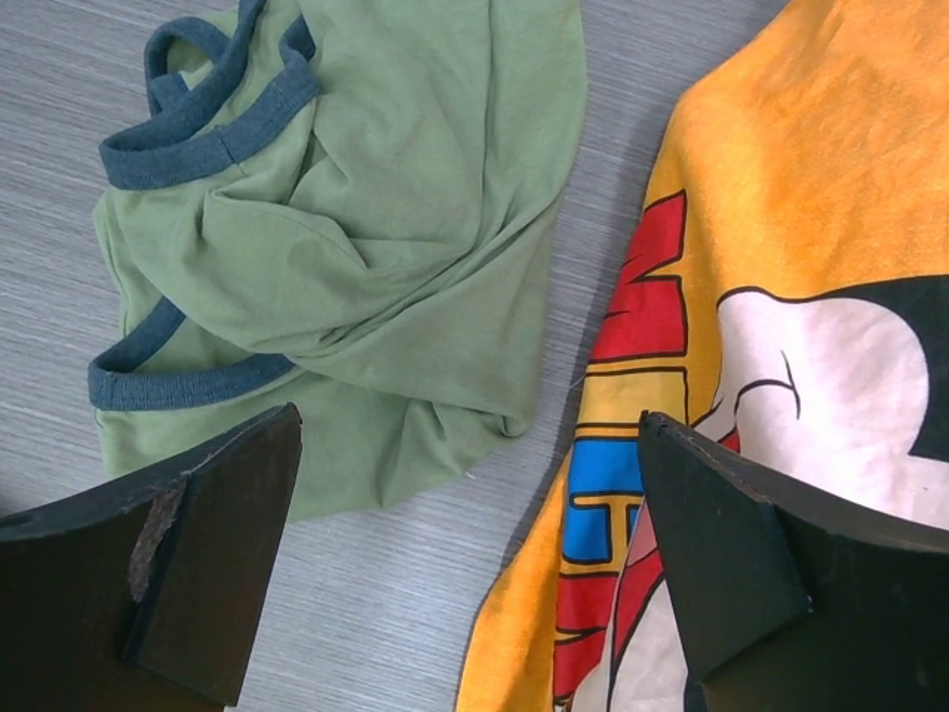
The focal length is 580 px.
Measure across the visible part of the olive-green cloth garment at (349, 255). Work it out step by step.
True size ~ 21.8 cm
Opposite edges: (103, 247), (549, 263)
Size in the image = sqrt((549 - 103)**2 + (263 - 247)**2) = 446 px
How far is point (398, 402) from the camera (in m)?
0.28
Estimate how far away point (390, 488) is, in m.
0.28
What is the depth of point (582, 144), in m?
0.32
